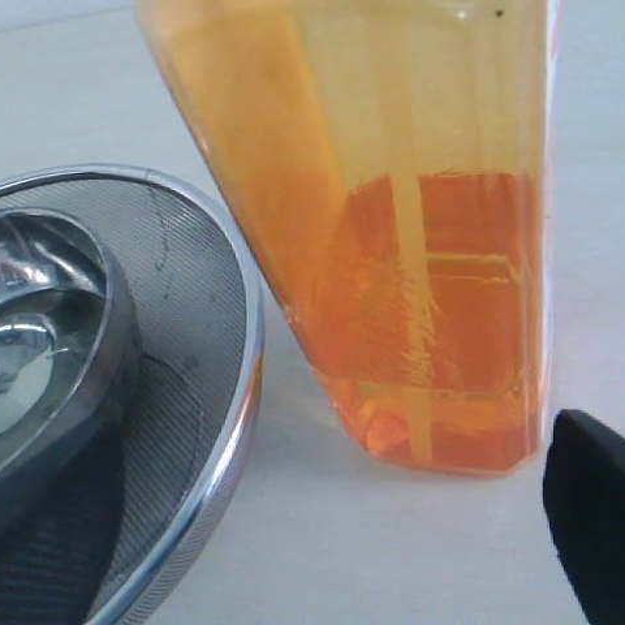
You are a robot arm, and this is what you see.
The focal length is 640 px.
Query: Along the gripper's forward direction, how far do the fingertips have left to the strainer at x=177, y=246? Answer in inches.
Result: 6.2 in
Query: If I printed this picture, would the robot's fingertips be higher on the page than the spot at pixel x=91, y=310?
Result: no
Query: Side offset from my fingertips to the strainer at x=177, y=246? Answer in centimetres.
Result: left by 6.4 cm
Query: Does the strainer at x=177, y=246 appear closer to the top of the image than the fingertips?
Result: yes
